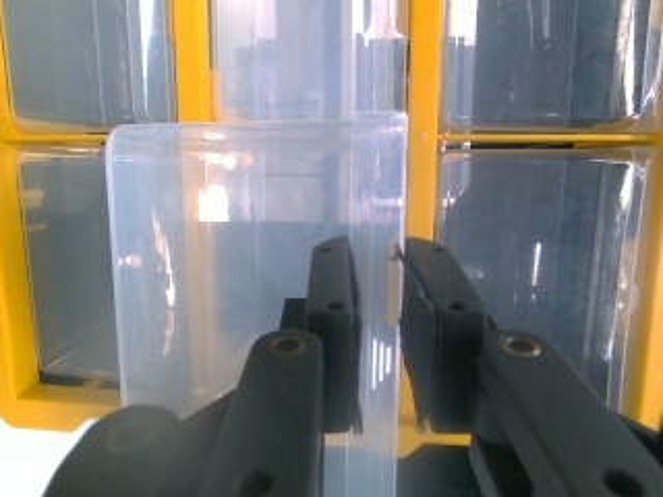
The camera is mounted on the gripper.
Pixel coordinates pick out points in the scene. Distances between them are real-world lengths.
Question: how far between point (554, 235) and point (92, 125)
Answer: ~20.5 cm

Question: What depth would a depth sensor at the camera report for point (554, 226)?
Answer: ~18.5 cm

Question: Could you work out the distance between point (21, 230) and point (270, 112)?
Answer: ~13.0 cm

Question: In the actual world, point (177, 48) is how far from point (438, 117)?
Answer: ~10.8 cm

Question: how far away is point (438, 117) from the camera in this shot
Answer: ~17.5 cm

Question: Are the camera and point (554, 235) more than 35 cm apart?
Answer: no

